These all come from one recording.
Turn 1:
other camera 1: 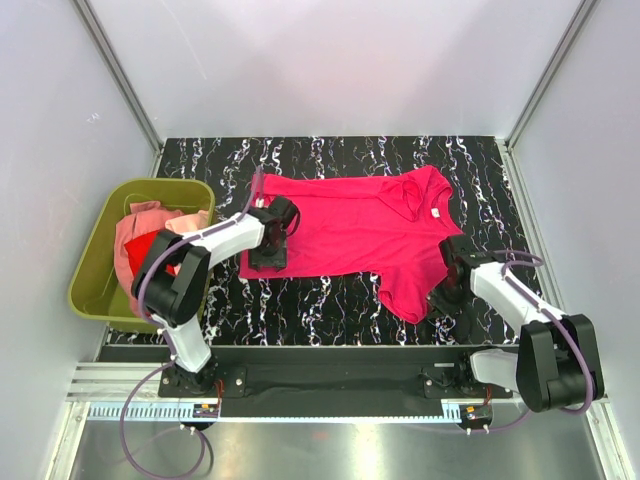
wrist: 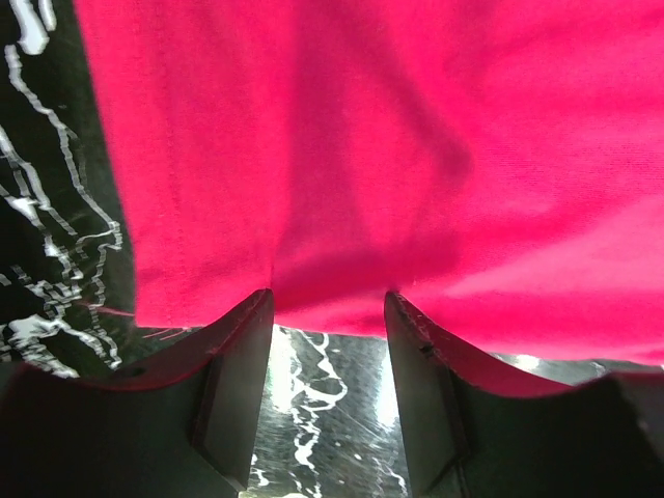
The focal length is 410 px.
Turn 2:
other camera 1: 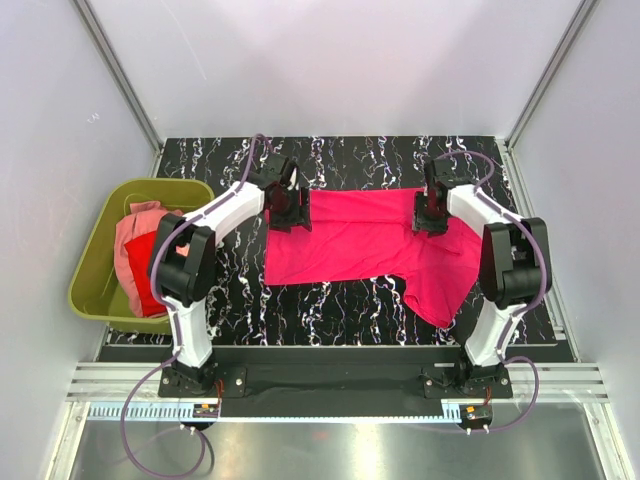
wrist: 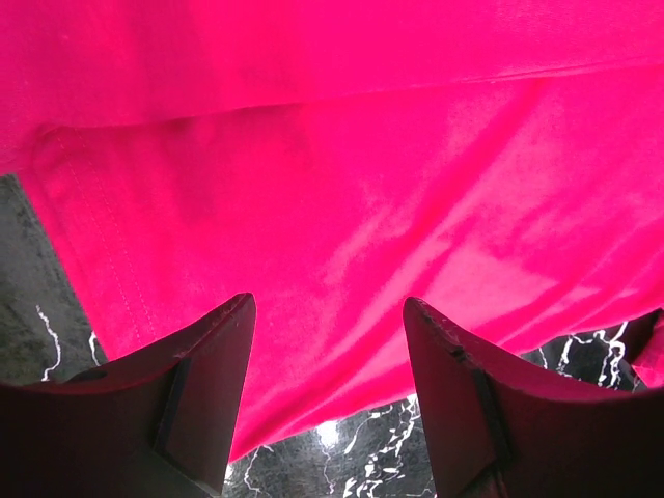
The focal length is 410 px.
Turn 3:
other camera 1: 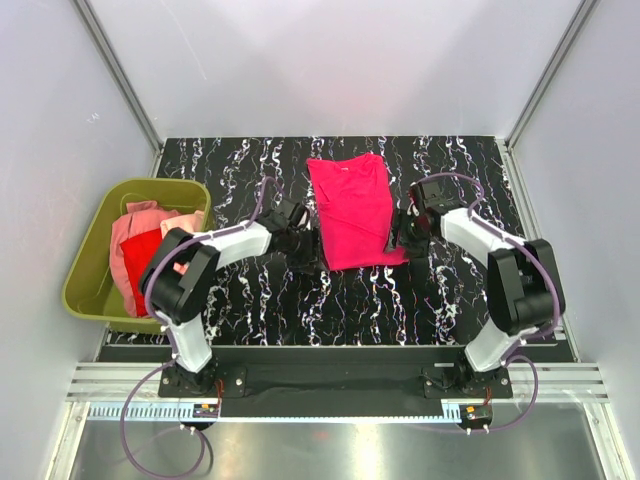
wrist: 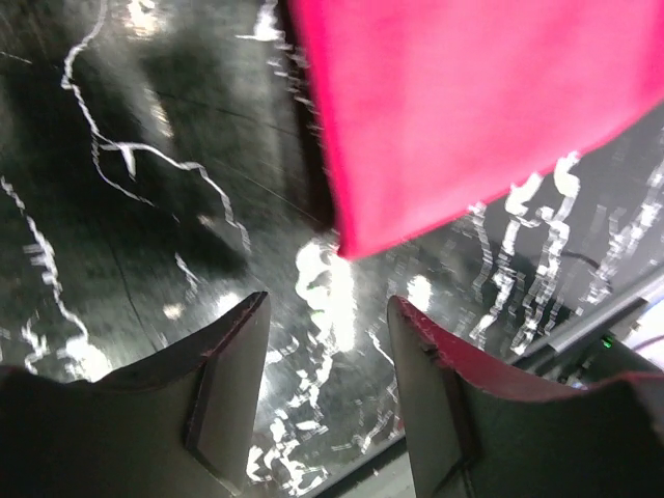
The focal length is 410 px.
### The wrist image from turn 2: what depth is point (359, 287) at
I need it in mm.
~214 millimeters

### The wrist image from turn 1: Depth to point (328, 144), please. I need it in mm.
~130 millimeters

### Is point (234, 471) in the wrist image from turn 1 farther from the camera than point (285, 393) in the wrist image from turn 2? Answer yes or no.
no

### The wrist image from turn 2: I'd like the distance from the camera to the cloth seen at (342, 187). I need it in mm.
~185 millimeters

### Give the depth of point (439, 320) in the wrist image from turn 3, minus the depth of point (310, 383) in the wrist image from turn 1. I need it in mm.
55 millimeters

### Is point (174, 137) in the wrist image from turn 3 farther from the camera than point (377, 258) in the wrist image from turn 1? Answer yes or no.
no

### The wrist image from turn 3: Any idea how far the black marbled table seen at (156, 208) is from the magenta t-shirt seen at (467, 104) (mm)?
~108 millimeters

